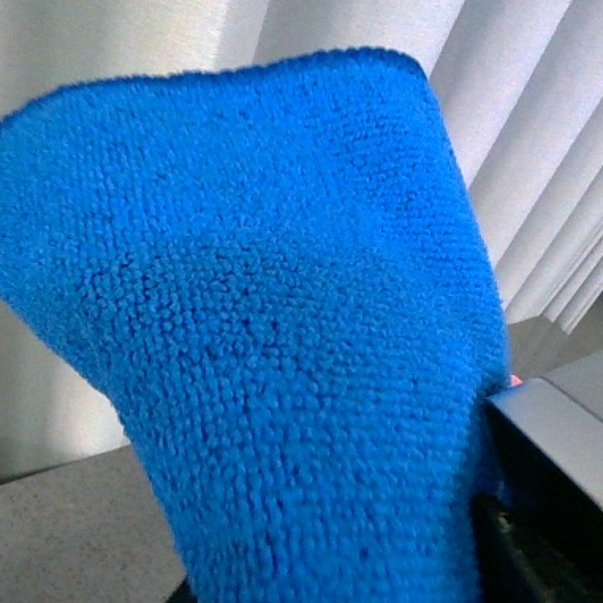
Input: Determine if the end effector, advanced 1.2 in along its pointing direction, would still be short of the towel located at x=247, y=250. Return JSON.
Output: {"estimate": false}
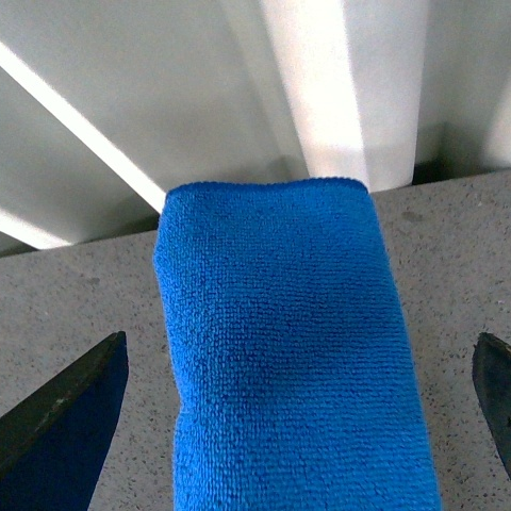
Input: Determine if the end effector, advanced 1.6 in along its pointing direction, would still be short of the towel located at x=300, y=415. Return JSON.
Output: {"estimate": false}
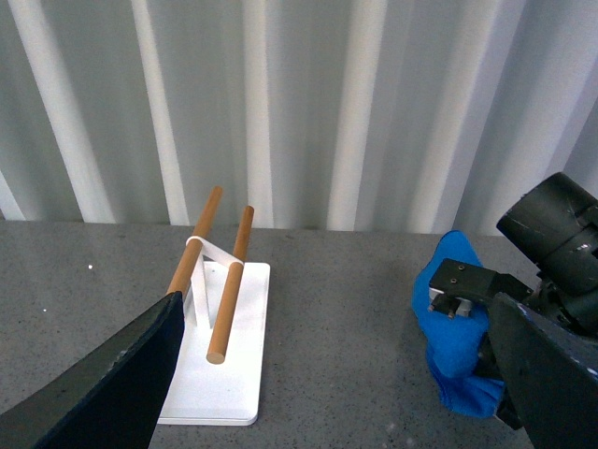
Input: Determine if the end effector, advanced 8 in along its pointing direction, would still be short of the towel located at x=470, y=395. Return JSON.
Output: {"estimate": false}
